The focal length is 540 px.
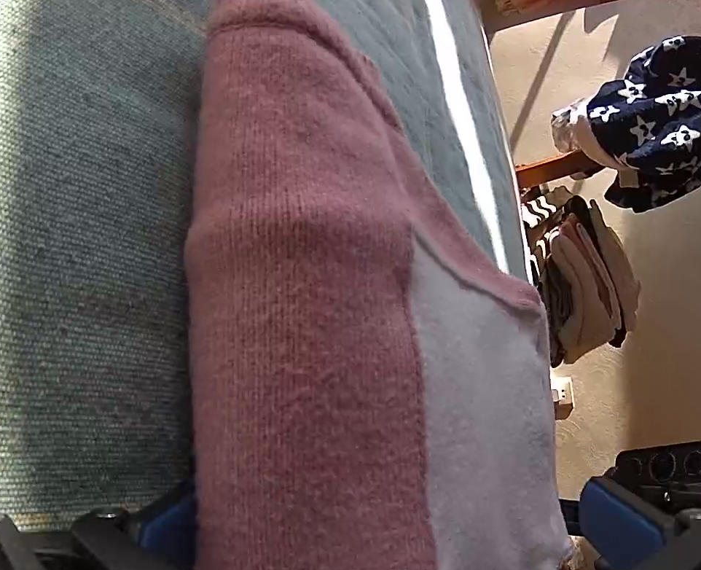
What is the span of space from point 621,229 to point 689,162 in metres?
0.580

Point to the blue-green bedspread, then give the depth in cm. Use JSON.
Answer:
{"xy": [10, 189], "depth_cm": 10.4}

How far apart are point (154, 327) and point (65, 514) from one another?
0.052 metres

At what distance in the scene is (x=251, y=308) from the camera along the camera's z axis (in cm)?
12.2

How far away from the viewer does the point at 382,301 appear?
144 mm

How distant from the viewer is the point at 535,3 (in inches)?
65.12

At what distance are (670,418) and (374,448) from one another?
1429 millimetres

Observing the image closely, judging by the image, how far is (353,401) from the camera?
0.416ft

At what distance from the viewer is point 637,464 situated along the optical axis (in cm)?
34.2

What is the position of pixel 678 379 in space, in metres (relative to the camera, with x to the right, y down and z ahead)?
(0.871, 0.234, 1.244)

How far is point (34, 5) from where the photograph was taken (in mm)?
112

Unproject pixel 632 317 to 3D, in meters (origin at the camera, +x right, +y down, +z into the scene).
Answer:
(0.608, 0.059, 1.064)

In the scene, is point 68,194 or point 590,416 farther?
point 590,416

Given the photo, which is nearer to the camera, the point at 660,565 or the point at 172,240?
the point at 660,565

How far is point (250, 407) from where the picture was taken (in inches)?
4.56

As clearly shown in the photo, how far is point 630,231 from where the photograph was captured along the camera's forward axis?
1378mm

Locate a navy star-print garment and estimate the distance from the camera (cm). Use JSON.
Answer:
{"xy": [673, 116], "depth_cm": 81.9}

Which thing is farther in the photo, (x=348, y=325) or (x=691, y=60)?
(x=691, y=60)

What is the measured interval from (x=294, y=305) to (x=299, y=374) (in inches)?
0.62
